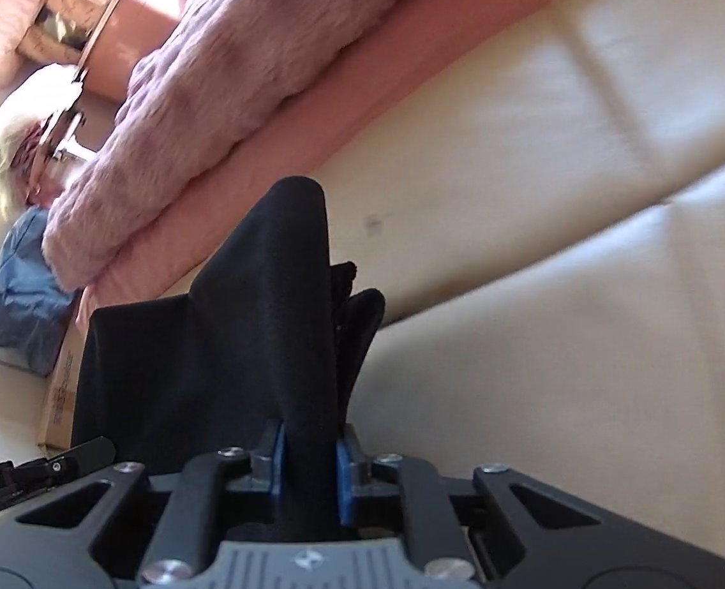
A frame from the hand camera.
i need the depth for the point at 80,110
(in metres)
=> ~1.58 metres
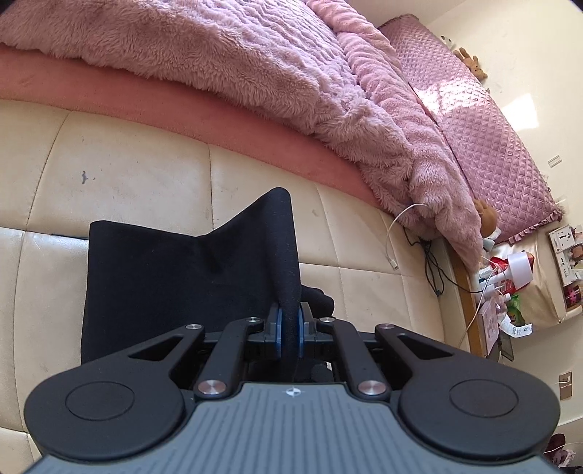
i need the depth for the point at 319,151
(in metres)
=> ~0.49 metres
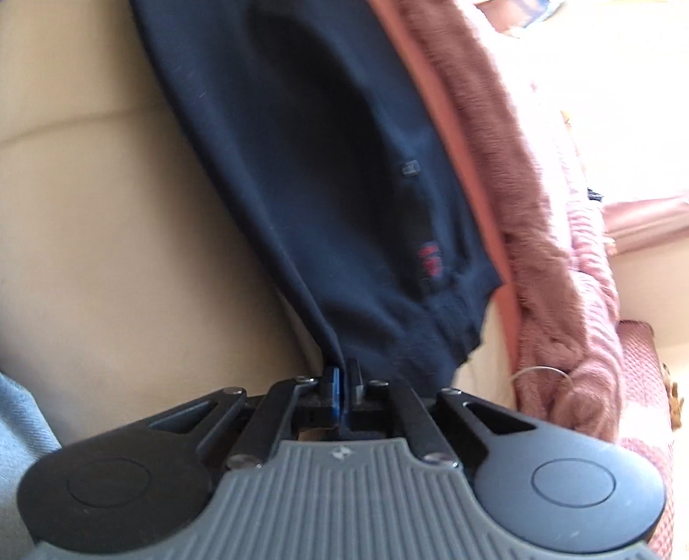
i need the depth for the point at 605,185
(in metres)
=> ~1.81 metres
